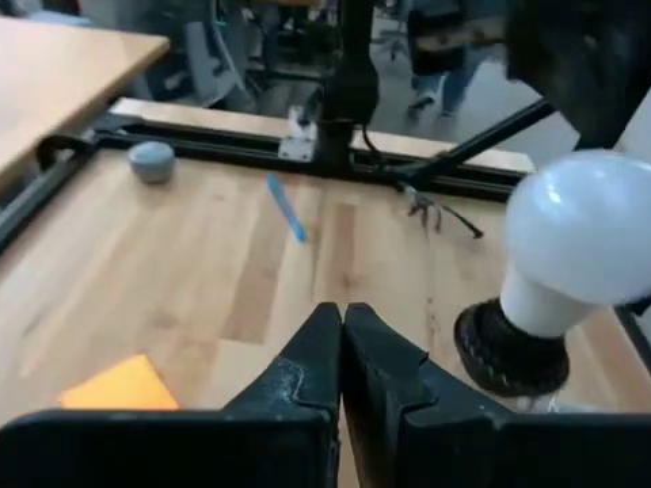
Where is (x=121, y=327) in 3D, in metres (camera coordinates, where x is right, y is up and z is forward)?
(-0.206, -0.084, 0.431)

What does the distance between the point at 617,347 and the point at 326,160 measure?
441mm

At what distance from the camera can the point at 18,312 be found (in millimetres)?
427

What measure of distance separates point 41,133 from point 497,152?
2.627 feet

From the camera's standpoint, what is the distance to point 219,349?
1.399ft

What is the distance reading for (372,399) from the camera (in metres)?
0.073

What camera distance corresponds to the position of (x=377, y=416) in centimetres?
7.1

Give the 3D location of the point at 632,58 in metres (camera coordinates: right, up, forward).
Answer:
(0.148, 0.090, 0.219)

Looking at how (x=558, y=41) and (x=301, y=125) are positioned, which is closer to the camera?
(x=558, y=41)

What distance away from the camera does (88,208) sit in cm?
56.5

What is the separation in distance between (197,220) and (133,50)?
735mm

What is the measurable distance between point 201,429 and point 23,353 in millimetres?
461

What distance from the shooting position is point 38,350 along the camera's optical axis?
398 millimetres

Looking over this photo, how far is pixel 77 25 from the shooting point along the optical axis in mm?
1210

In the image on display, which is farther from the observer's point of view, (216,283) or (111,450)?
(216,283)

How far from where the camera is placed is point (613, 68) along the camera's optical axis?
8.64 inches

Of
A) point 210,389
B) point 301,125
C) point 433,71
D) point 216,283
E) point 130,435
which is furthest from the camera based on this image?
point 301,125

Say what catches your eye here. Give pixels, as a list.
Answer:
- lightbulb [594,227]
- black socket [511,351]
